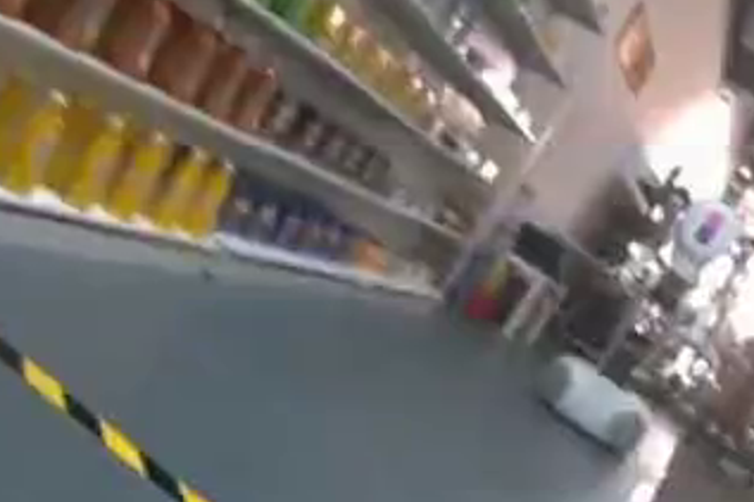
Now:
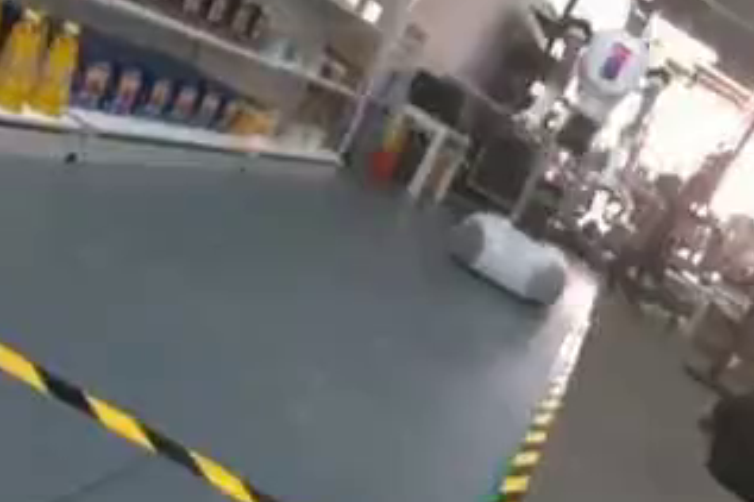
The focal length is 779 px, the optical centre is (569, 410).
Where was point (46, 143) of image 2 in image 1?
[190, 261]
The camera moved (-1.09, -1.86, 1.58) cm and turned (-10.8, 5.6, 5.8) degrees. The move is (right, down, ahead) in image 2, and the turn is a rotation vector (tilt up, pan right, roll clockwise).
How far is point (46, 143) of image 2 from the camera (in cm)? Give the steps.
In image 1: (190, 261)
Lens distortion: too large to triangulate
Depth by eye ≈ 215.1 cm
